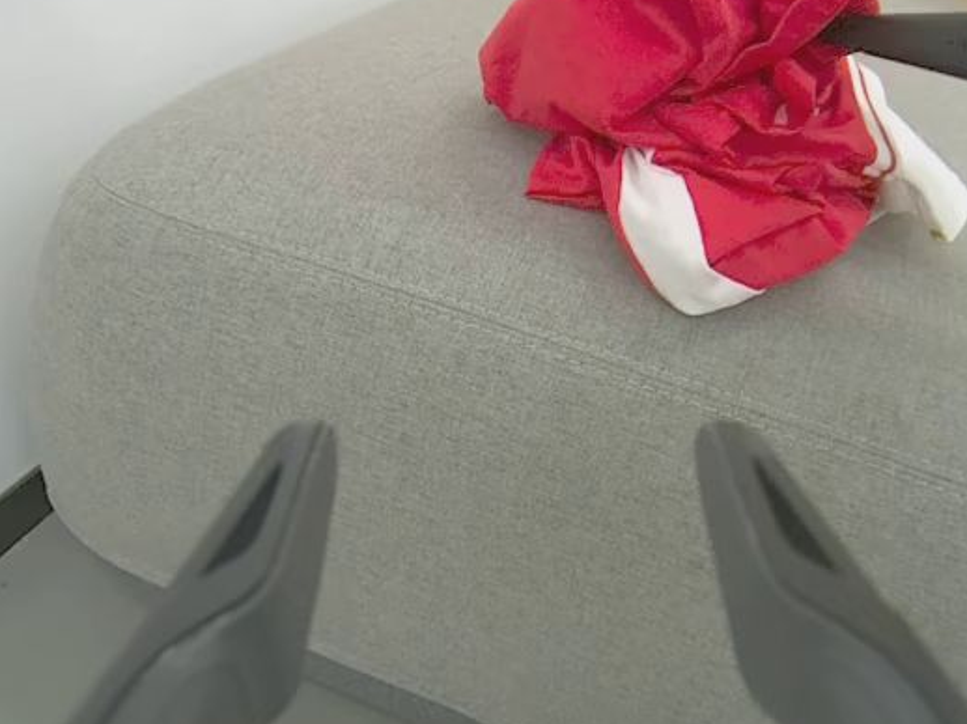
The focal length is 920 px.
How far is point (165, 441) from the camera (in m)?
0.44
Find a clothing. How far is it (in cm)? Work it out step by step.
Position in the image: (704, 49)
Opposite edges: (533, 198), (844, 52)
Span in the image = √((844 - 533)² + (198 - 52)²) = 344 px
Real span ≈ 14.8 cm
Distance from the camera = focal length × real span / span in the image = 920 × 14.8 / 344 = 39.6 cm
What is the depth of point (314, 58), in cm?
54.1
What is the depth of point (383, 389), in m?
0.40
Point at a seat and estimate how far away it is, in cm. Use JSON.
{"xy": [387, 236], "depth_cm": 41.1}
